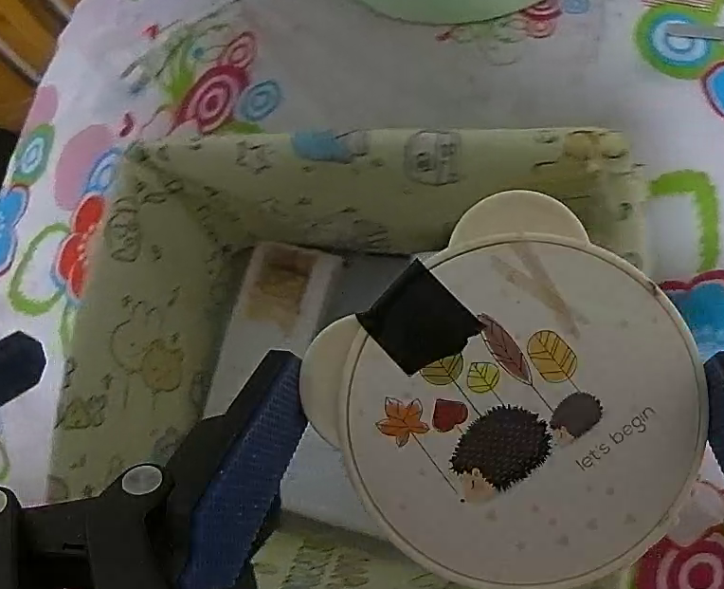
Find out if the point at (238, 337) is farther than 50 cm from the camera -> no
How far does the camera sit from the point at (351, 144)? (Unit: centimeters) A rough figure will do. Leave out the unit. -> 19
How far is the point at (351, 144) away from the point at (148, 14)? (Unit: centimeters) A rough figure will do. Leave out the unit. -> 32
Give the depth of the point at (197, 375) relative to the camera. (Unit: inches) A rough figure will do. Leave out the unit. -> 11
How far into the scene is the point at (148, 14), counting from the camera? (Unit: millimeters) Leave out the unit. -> 402
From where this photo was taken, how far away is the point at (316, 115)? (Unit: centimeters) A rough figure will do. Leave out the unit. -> 32
